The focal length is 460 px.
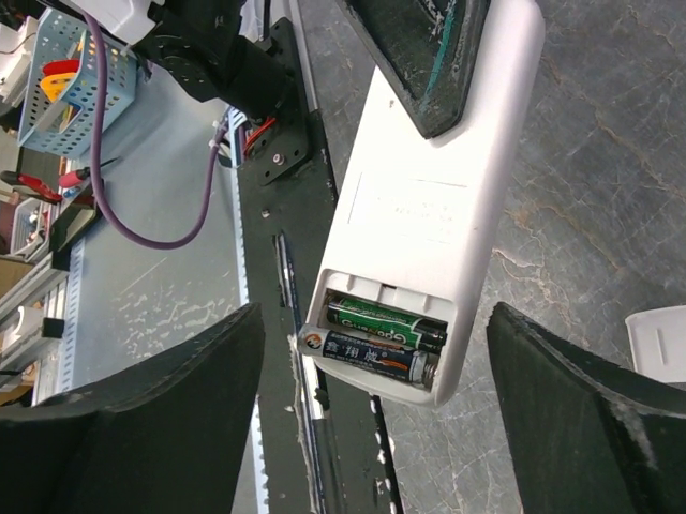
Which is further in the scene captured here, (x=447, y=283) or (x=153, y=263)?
(x=153, y=263)

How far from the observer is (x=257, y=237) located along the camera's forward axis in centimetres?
45.2

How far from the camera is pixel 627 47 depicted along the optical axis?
0.884ft

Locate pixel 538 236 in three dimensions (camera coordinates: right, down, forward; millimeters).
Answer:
(121, -13, 277)

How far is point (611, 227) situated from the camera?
250 millimetres

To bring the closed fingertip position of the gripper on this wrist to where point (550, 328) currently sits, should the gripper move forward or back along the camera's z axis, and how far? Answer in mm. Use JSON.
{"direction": "forward", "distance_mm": 110}

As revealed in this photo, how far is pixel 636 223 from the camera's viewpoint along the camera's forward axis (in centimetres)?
24.2

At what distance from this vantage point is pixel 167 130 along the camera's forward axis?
0.647 m

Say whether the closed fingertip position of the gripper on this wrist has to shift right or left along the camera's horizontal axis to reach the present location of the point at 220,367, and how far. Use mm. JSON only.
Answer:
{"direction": "left", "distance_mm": 39}

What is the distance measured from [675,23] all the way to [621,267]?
0.492 feet

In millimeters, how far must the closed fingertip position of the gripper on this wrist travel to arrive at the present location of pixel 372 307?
3

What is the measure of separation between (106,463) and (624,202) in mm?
271

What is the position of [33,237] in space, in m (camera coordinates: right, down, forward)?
(-1.940, -0.125, 3.068)

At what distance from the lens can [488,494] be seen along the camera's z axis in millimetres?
258

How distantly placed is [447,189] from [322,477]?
27.0 cm

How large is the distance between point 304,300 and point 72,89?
0.543 m

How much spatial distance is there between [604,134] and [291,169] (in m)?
0.267

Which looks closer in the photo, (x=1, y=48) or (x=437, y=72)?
(x=437, y=72)

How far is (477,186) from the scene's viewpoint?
0.134 m

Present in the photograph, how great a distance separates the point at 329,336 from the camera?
0.151 meters

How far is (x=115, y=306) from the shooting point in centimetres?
60.7

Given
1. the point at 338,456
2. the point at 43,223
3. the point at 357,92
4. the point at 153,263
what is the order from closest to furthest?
the point at 338,456
the point at 357,92
the point at 153,263
the point at 43,223

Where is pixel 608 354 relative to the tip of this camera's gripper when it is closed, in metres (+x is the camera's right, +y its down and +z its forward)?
(0.131, 0.035, 0.086)

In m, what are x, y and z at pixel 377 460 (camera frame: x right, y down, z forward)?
(0.024, 0.138, 0.310)

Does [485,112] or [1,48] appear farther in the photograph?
[1,48]

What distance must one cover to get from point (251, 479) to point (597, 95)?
379 mm

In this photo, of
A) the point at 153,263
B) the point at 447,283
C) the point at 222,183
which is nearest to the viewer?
the point at 447,283
